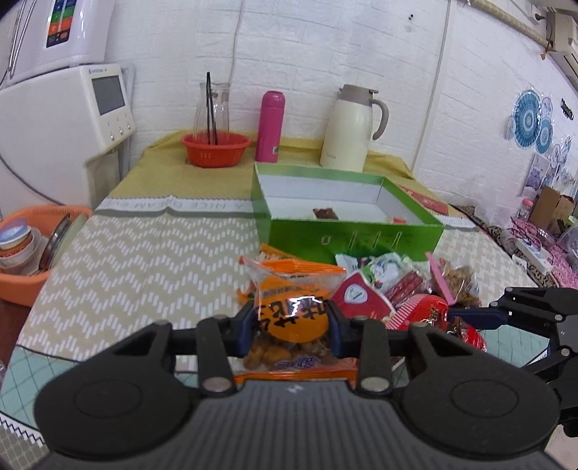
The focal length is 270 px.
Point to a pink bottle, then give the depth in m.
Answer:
(270, 126), 0.670 m

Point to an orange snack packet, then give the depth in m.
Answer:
[292,307], 0.129 m

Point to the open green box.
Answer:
(343, 213)

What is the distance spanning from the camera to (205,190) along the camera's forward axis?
19.79 inches

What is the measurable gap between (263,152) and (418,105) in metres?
0.571

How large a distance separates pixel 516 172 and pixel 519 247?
56.7 centimetres

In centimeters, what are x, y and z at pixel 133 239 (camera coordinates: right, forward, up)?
(-23.6, 33.6, 0.1)

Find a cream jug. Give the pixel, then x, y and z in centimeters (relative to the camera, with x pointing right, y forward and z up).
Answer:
(352, 130), at (15.0, 69.0, 30.4)

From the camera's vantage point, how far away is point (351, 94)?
25.74 inches

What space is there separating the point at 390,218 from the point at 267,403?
0.528 m

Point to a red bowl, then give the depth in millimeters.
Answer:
(215, 149), 578 millimeters

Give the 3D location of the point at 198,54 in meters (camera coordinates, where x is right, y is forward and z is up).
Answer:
(-0.279, 0.582, 0.518)

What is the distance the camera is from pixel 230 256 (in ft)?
1.145

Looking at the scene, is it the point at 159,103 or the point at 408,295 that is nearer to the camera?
the point at 408,295

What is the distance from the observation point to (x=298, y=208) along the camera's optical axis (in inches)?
19.57

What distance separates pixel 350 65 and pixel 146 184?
2.170 feet

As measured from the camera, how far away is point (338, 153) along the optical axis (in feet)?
2.391

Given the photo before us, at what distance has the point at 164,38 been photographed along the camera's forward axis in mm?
524

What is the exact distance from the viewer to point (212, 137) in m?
0.621

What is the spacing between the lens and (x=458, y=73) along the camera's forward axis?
0.730 meters

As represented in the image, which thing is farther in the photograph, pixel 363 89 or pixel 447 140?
pixel 447 140

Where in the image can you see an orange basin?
(24, 288)

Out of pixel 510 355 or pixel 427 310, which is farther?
pixel 510 355
